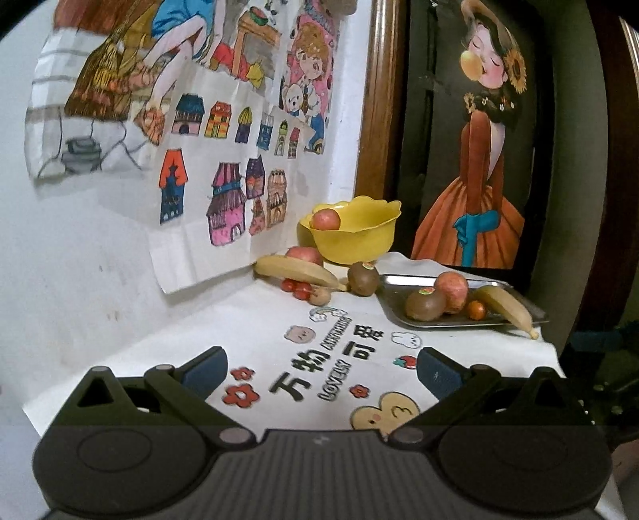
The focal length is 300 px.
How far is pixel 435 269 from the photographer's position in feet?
2.225

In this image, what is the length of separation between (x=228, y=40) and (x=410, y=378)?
46.2 cm

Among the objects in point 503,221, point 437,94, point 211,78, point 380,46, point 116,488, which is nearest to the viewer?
point 116,488

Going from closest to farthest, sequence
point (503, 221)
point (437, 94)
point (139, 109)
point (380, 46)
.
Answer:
point (139, 109)
point (380, 46)
point (437, 94)
point (503, 221)

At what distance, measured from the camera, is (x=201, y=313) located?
0.351 m

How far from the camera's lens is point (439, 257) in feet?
3.569

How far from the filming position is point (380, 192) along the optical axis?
2.500ft

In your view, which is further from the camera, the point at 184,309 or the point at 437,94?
the point at 437,94

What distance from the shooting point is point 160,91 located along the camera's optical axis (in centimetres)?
22.2

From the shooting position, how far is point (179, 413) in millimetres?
66

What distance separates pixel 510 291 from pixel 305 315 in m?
0.451

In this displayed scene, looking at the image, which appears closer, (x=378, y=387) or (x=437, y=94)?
(x=378, y=387)

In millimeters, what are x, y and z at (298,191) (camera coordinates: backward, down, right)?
(-601, -181, -48)

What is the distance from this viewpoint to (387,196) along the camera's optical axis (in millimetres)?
859

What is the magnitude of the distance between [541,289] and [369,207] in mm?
1317

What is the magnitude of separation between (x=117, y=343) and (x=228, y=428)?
0.871ft

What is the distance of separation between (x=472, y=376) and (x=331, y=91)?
28.72 inches

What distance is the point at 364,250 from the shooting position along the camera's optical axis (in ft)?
1.929

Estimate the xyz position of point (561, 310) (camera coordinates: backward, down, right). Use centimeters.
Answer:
(-109.5, 16.2, 118.0)

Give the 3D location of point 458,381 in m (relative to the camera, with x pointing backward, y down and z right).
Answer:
(-0.096, 0.038, 0.050)

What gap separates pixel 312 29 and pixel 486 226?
99.3cm

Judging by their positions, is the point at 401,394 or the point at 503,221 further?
the point at 503,221

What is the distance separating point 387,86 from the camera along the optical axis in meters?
0.662
